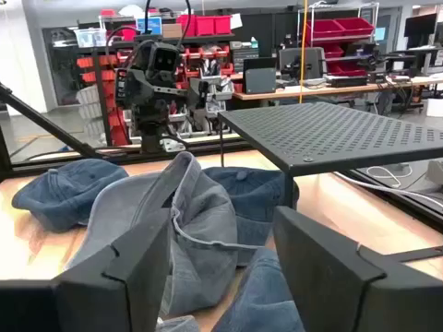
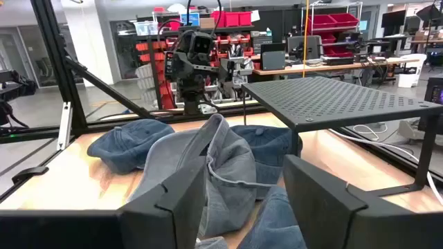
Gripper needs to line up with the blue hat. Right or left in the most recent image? left
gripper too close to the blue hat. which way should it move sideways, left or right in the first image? right
